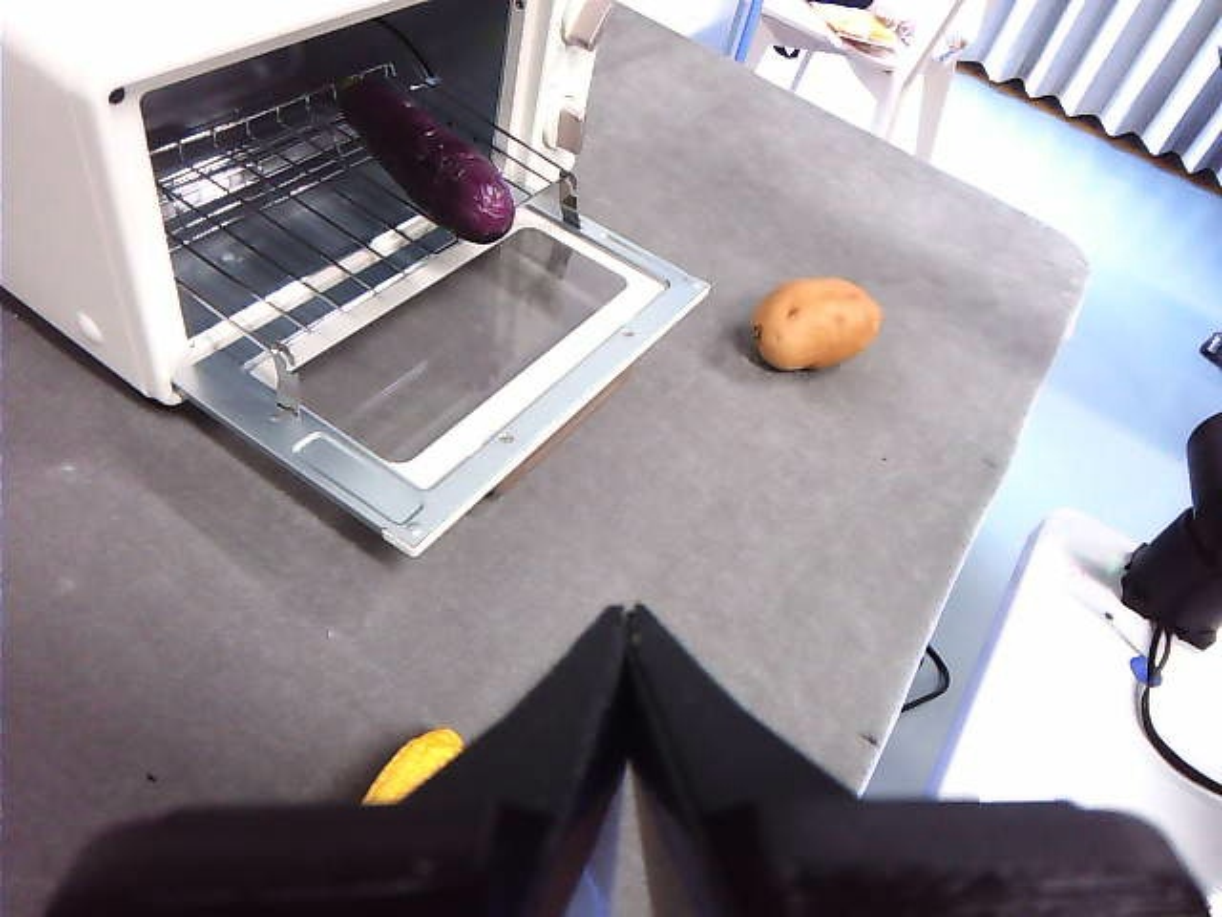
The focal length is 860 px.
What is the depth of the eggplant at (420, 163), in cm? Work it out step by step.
True size ≈ 4.3 cm
Edges: (400, 184), (452, 132)
Size in pixels = √((452 - 400)² + (184 - 132)²) = 74 px
Depth = focal length × true size / size in pixels = 860 × 4.3 / 74 = 50.0 cm
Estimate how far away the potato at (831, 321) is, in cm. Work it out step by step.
True size ≈ 8.8 cm
Edges: (752, 327), (880, 318)
Size in pixels = √((880 - 752)² + (327 - 318)²) = 128 px
Depth = focal length × true size / size in pixels = 860 × 8.8 / 128 = 59.1 cm
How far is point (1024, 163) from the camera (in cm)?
273.8
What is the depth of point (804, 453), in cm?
56.3
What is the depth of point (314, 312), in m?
0.497
